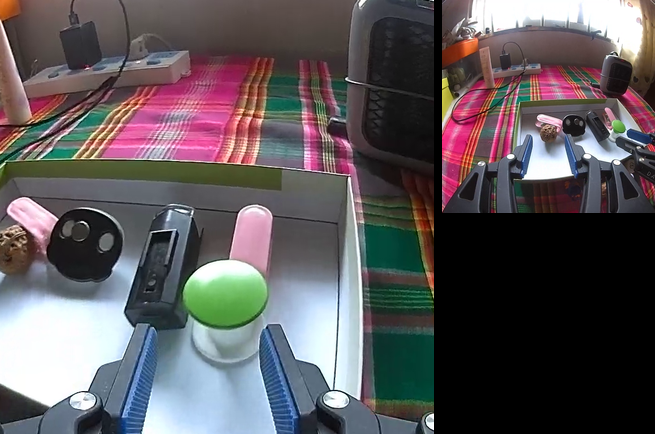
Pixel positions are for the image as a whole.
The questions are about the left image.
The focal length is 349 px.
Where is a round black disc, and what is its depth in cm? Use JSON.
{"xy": [86, 243], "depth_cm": 18.2}
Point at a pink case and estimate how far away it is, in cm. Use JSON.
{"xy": [251, 232], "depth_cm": 16.4}
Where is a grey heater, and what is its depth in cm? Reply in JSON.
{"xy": [427, 85], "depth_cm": 17.7}
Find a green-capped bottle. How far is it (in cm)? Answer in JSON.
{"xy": [224, 305], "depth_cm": 13.0}
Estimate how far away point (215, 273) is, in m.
0.140
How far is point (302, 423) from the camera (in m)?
0.072
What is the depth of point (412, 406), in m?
0.119
